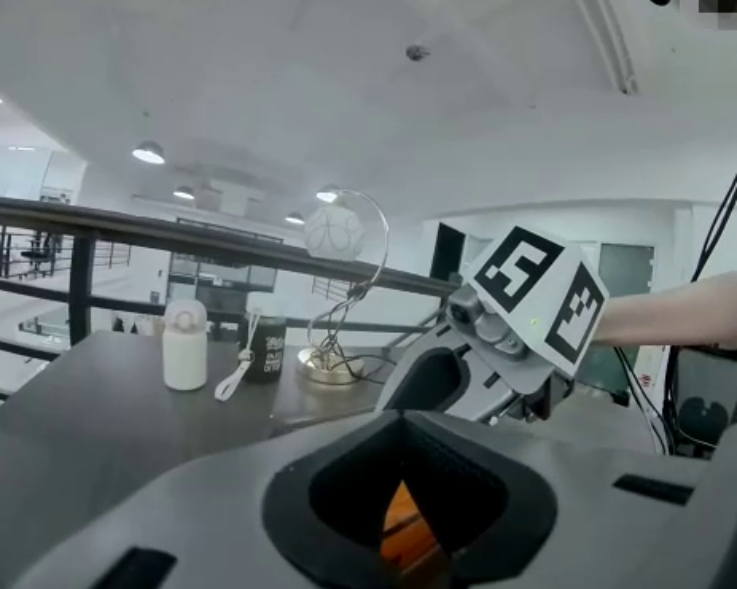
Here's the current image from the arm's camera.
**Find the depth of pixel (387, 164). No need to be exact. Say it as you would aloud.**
four hundred centimetres

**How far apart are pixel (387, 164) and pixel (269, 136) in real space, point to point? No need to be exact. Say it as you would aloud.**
two hundred twelve centimetres

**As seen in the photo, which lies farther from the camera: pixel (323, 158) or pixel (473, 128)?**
pixel (323, 158)

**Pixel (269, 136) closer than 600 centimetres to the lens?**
yes

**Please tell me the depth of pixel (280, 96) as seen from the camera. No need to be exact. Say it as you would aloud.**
two hundred seventy-nine centimetres

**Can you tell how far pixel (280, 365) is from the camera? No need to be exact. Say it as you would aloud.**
forty-three centimetres

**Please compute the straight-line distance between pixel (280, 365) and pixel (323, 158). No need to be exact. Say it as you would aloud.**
four hundred sixty-two centimetres

